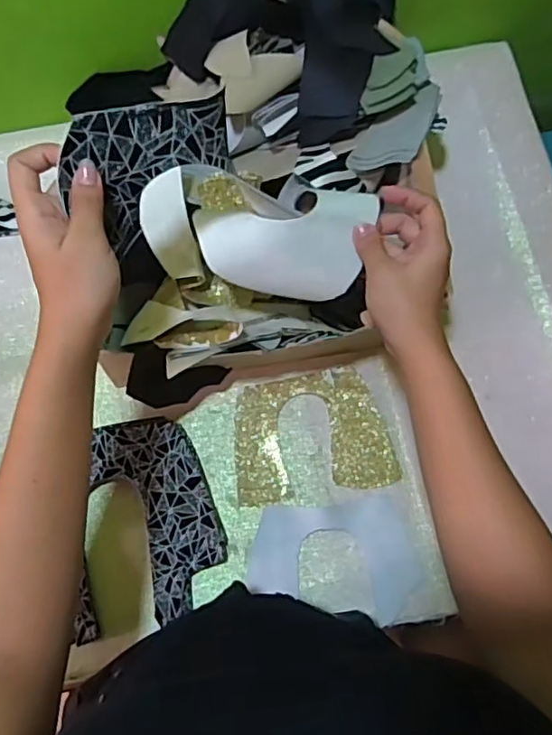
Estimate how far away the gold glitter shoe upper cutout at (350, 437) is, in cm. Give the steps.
Edges: (234, 466), (400, 466)
Physical size ≈ 16.5 cm
Apparent size = 400 - 234 = 166 px
Focal length ≈ 600 px
Depth = focal length × physical size / apparent size = 600 × 16.5 / 166 = 59.6 cm
